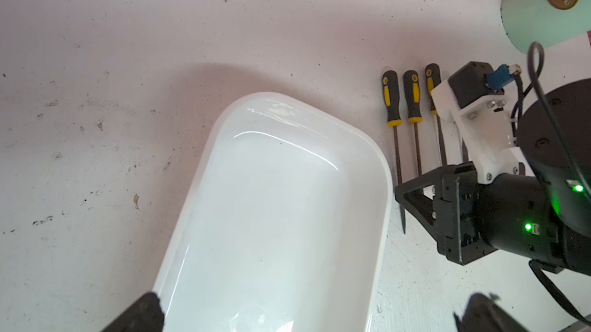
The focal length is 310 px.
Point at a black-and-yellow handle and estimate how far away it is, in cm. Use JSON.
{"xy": [391, 79], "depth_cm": 37.1}
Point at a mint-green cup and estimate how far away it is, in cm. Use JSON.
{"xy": [549, 11], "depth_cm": 43.9}
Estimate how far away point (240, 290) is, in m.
0.270
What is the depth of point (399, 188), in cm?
33.4
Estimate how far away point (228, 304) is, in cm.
26.4
